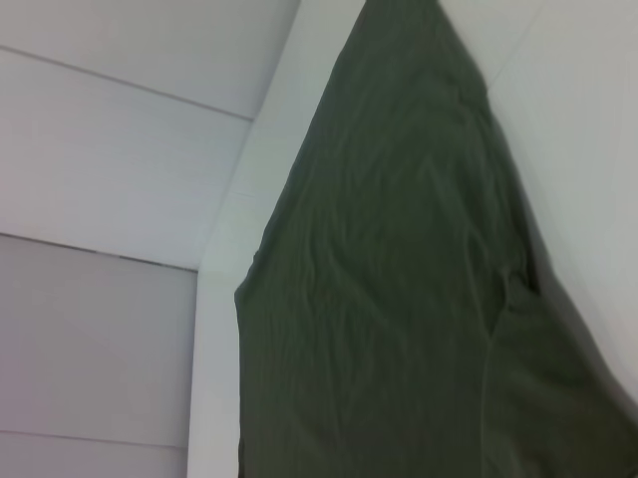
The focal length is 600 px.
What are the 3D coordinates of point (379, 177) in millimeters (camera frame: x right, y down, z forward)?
(44, -51, 486)

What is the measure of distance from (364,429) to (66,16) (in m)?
0.783

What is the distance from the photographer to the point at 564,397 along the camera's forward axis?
248 mm

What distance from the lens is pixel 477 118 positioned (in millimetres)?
363

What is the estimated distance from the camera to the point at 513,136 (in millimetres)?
335

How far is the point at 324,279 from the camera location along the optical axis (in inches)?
21.78

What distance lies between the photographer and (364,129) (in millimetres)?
541

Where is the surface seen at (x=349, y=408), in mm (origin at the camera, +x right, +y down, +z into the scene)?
(18, 124, 446)

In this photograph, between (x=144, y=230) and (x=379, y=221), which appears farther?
(x=144, y=230)

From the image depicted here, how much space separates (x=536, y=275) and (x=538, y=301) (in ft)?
0.090

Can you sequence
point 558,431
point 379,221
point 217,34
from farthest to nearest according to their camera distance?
point 217,34
point 379,221
point 558,431

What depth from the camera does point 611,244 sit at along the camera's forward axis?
255mm

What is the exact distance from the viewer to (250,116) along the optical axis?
1052 millimetres

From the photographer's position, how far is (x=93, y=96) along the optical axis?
3.262 feet

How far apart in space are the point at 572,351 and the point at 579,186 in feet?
0.249

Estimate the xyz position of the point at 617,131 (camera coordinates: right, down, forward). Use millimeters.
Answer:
(127, -47, 264)

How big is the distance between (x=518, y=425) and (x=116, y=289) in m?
1.046

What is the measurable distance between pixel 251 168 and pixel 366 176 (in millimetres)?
502

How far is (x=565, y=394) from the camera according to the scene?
24.8 cm

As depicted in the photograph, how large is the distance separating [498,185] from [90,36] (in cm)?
80.4

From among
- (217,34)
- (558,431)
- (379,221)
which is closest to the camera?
(558,431)

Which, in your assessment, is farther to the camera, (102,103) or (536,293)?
(102,103)
